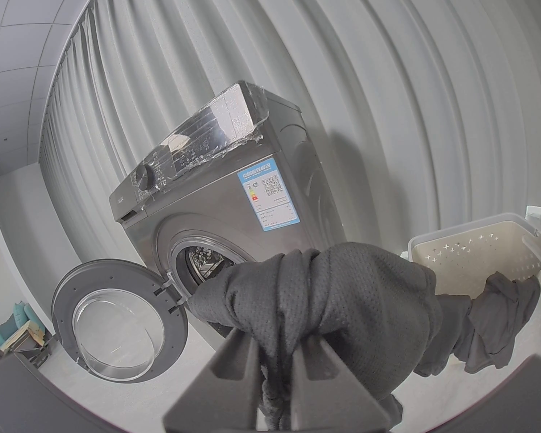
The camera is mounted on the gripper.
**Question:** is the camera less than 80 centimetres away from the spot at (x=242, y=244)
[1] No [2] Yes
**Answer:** 2

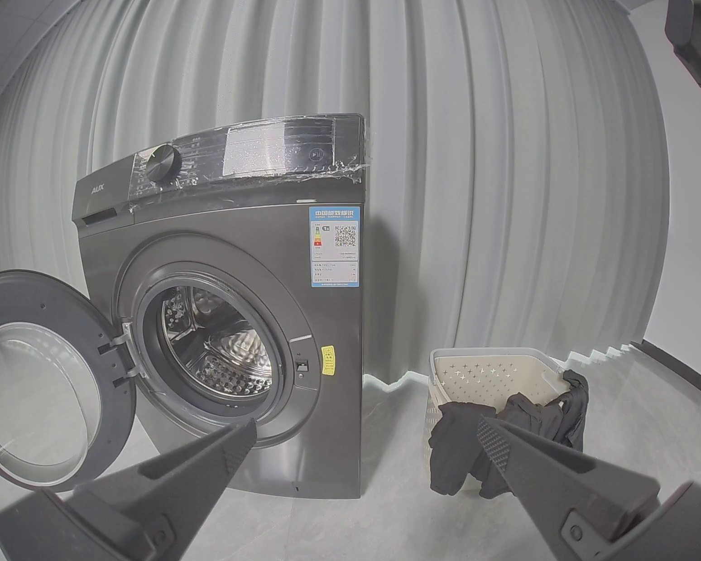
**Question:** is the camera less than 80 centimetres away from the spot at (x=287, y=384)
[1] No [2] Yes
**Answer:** 2

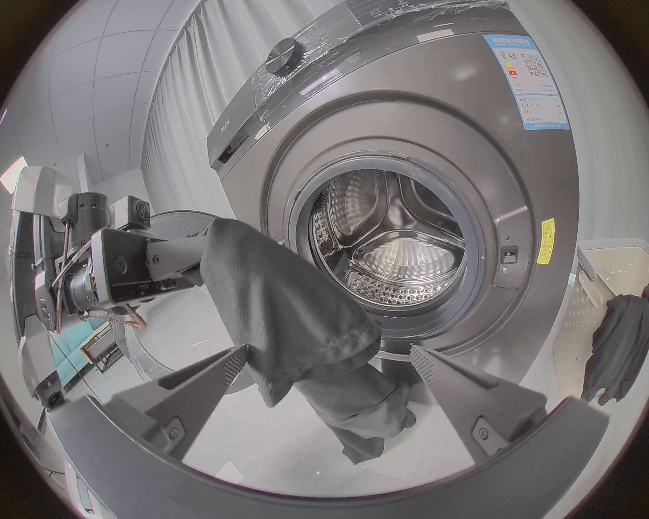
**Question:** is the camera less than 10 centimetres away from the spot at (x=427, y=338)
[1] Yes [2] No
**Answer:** 2

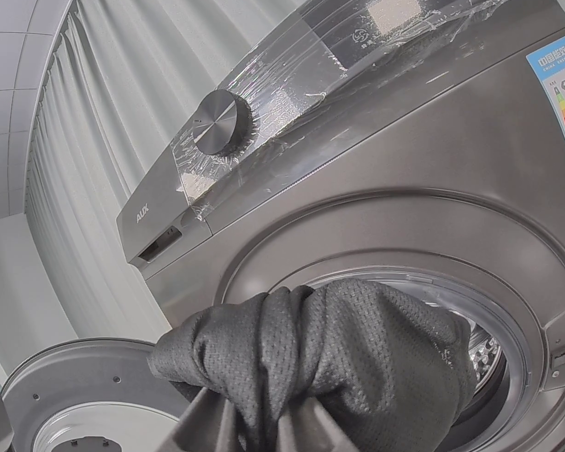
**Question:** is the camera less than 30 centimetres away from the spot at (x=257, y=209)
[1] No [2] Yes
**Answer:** 2

